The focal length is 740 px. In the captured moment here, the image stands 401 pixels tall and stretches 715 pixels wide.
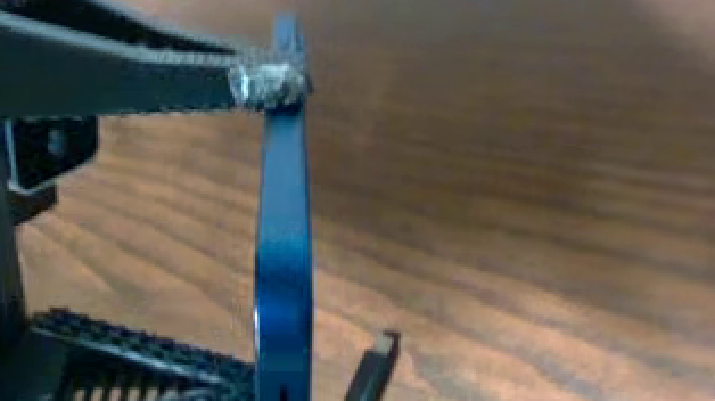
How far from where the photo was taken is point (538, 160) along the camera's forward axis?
27.0 cm

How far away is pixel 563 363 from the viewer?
0.24 metres

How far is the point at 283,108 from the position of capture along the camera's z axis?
0.14m

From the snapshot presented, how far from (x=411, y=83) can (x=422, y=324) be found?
10.0 cm

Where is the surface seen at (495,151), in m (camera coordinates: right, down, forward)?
(0.050, -0.017, 0.279)

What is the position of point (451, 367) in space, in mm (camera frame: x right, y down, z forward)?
(33, 59, 258)

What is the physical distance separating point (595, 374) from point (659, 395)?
0.76 inches

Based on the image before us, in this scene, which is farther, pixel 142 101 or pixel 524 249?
pixel 524 249

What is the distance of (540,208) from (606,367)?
0.06m

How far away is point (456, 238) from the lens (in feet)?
0.90

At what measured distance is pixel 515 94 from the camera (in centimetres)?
28.3

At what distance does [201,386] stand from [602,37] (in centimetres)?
18.7

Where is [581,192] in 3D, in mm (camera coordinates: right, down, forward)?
(75, -2, 259)

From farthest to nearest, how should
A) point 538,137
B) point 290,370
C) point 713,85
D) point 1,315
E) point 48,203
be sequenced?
point 538,137 > point 713,85 > point 48,203 > point 1,315 > point 290,370

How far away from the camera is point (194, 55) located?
13.5 cm

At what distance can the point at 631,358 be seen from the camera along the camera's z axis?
0.763 feet

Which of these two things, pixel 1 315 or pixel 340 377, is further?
pixel 340 377

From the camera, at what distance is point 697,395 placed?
0.22 metres

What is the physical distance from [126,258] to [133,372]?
17.6 cm

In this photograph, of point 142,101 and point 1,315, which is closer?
point 142,101

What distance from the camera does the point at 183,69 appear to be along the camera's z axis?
0.424 feet

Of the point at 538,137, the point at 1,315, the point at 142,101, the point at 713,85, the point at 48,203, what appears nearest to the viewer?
the point at 142,101
